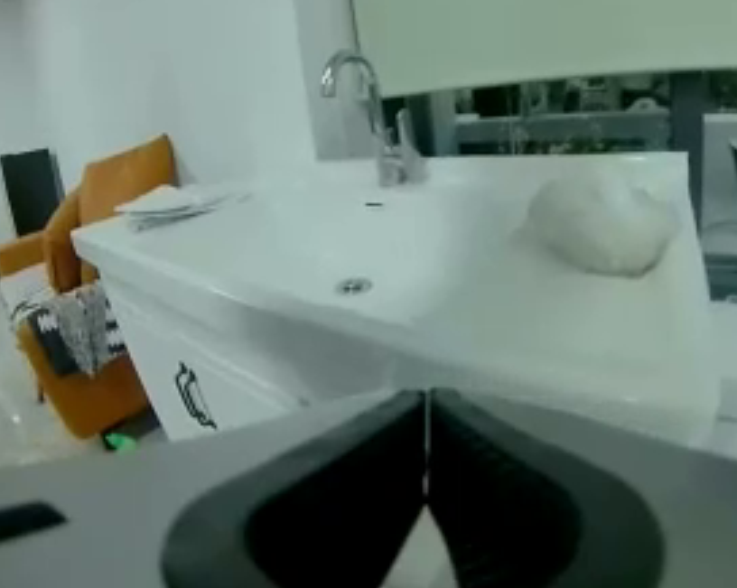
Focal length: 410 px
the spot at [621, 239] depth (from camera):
0.317 metres
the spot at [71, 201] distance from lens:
1.344 metres
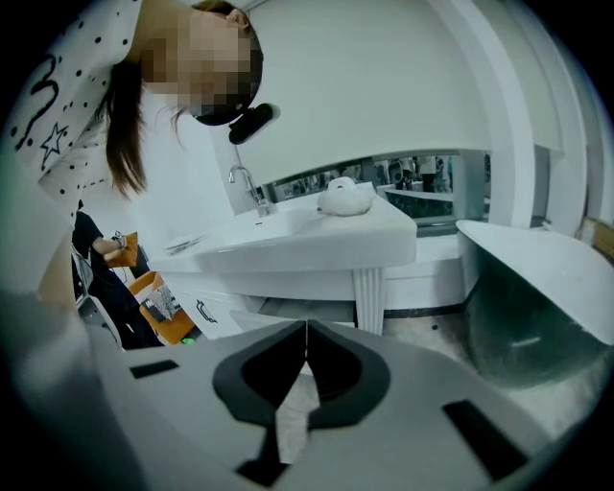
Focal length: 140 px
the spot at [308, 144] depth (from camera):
0.694 metres
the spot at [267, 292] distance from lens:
0.292 metres
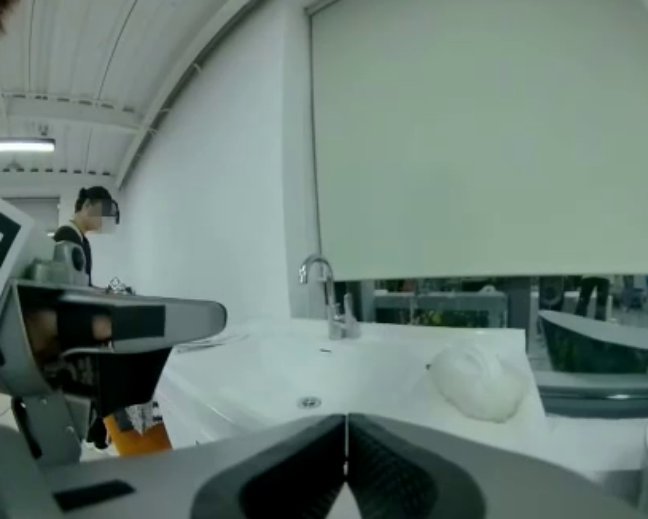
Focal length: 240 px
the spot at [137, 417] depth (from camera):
0.765 metres
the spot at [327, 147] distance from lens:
1.031 metres
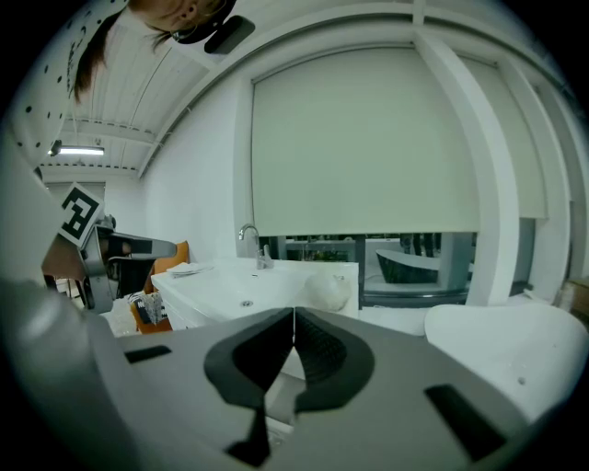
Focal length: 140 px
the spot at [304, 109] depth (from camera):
0.803 metres
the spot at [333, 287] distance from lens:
0.384 metres
